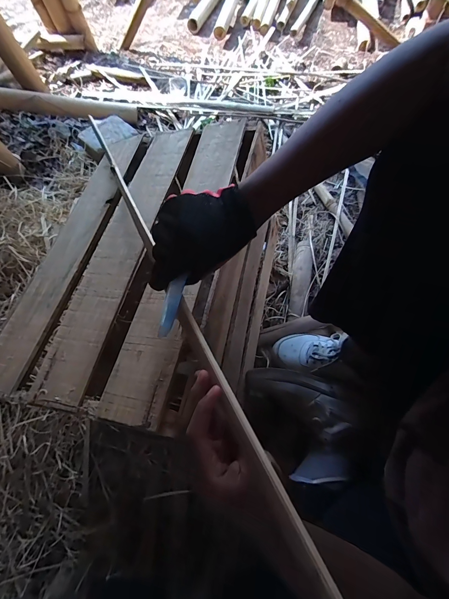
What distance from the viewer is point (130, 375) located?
1.249 feet

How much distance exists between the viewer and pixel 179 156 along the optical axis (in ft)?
1.928

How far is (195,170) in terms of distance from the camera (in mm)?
552

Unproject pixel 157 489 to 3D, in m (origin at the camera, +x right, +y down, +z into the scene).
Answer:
(-0.150, 0.424, 0.652)

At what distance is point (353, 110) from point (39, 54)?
198.0 centimetres

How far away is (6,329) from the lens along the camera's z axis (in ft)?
1.567

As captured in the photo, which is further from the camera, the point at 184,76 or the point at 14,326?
the point at 184,76

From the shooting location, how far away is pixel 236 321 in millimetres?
533

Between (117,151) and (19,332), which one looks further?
(117,151)

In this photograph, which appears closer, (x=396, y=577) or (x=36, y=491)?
(x=396, y=577)

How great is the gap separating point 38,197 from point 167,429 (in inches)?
41.65

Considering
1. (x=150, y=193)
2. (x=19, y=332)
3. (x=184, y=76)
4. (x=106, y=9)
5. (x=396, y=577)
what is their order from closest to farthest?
(x=396, y=577), (x=19, y=332), (x=150, y=193), (x=184, y=76), (x=106, y=9)

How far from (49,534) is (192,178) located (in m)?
0.823

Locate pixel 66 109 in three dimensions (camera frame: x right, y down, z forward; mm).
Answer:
(-665, -801, 1231)

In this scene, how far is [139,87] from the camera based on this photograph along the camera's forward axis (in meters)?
1.402

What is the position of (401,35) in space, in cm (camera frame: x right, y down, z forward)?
(85.4, -127.1, 140.4)

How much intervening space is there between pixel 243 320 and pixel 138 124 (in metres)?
1.198

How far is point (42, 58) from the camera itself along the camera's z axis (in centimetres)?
153.6

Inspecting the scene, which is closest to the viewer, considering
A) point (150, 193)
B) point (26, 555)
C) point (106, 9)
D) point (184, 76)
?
point (150, 193)

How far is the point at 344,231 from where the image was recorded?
928 mm

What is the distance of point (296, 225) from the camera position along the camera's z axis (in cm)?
98.3

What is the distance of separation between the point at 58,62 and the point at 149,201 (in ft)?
5.329

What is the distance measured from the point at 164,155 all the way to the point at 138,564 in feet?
2.780
